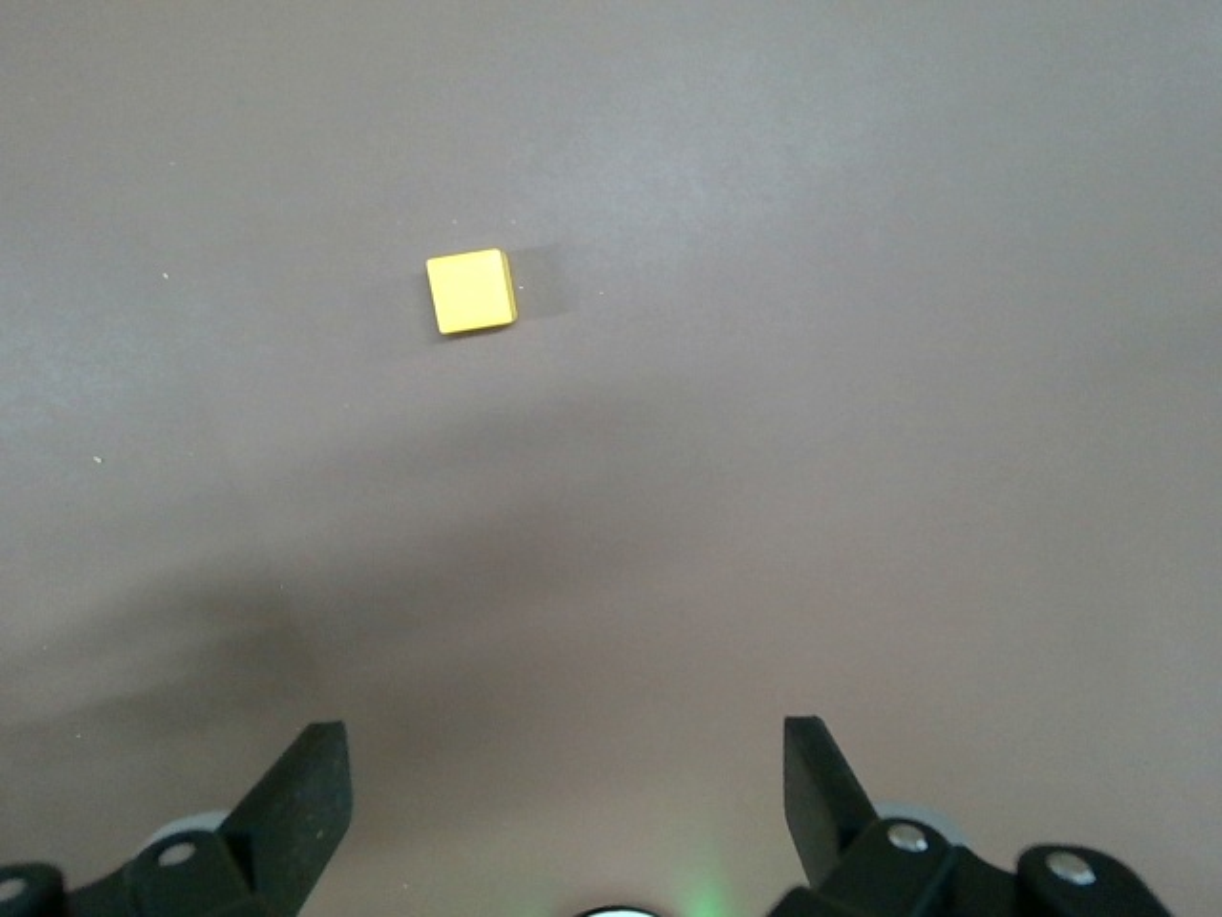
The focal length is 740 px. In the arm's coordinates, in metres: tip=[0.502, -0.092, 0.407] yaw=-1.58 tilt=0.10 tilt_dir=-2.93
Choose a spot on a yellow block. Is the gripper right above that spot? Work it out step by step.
Yellow block: at (472, 285)
Spot straight below the gripper: (584, 425)
Gap right in the image ≈ -0.074 m
Gap up in the image ≈ 0.104 m
Image right, in the arm's axes = (cos(yaw), sin(yaw)) = (cos(-1.58), sin(-1.58)) = (-0.009, -1.000)
Image up, in the arm's axes = (-sin(yaw), cos(yaw)) = (1.000, -0.009)
Move = gap right × image right + gap up × image up = -0.074 × (-0.009, -1.000) + 0.104 × (1.000, -0.009) = (0.105, 0.073) m
New position = tip + move = (0.502, -0.092) + (0.105, 0.073) = (0.607, -0.019) m
Length of the move = √(0.105² + 0.073²) = 0.128 m
Lined up (within 0.02 m)? 0.128 ≥ 0.02, so no
